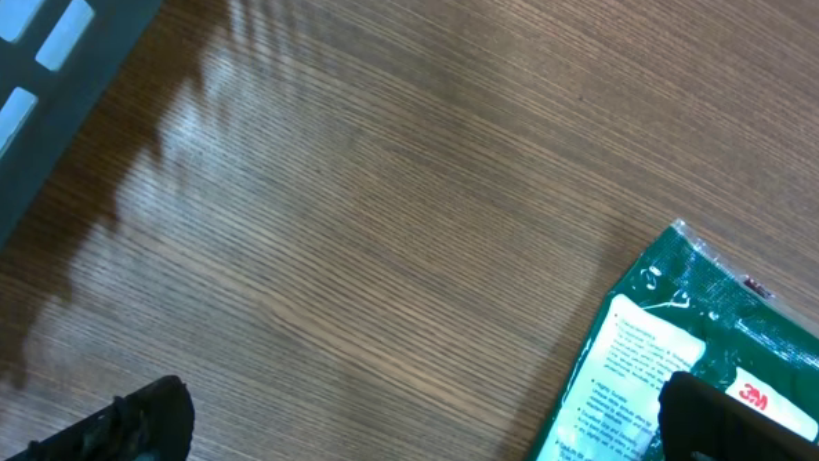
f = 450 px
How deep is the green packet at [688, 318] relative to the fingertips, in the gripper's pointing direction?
11.7 cm.
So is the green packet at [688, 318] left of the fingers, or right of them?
Right.
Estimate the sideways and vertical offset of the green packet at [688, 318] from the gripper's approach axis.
Right: 13.4 cm; down: 6.3 cm.
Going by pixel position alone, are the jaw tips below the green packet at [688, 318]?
Yes.
